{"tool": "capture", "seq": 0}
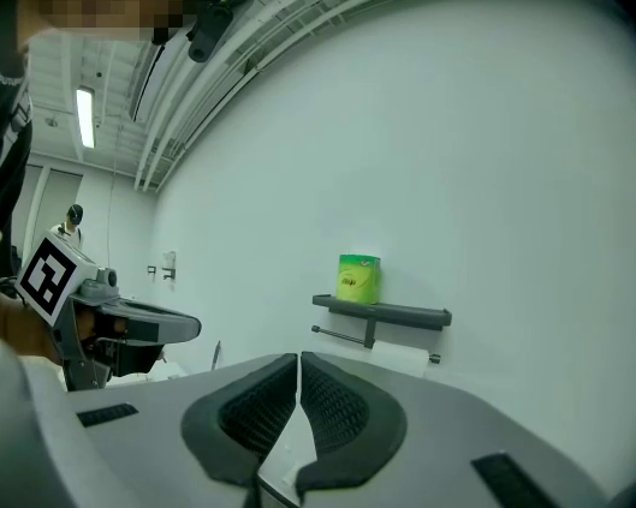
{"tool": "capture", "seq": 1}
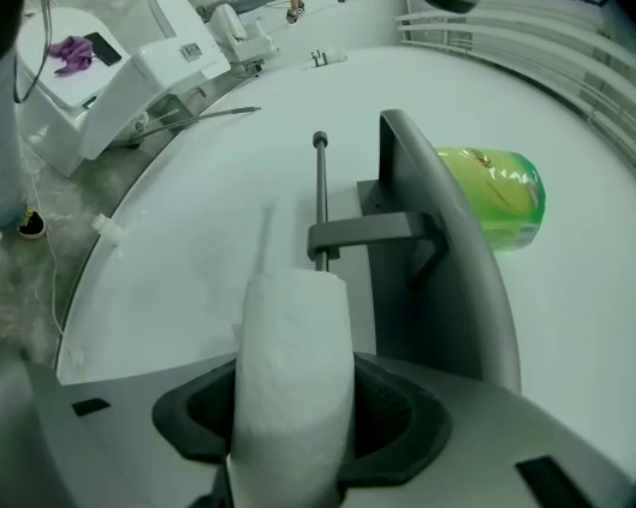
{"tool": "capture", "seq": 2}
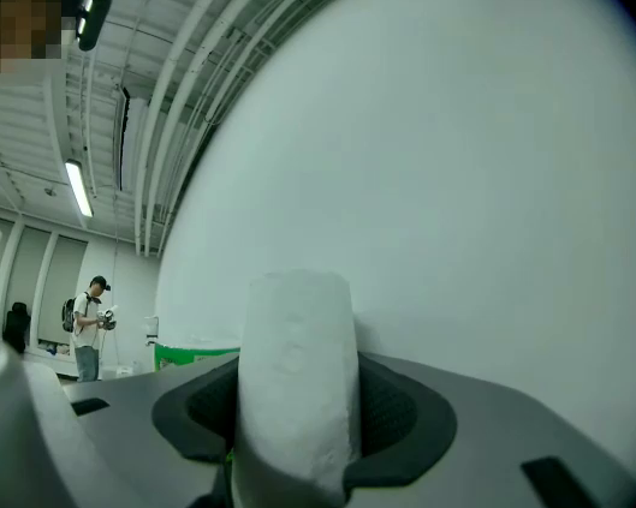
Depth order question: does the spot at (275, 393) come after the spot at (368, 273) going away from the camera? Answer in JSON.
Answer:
{"value": false}
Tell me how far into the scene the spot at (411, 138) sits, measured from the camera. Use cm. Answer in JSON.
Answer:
{"value_cm": 9.9}
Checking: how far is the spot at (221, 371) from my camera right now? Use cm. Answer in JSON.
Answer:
{"value_cm": 6.3}
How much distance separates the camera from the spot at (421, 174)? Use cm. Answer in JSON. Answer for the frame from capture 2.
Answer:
{"value_cm": 9.2}
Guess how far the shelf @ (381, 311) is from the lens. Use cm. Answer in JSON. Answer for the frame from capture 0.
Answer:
{"value_cm": 32.7}
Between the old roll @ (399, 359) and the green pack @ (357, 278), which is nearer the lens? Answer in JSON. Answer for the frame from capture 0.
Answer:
{"value": "old roll"}
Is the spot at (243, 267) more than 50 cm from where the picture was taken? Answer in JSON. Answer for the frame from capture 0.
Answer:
{"value": true}
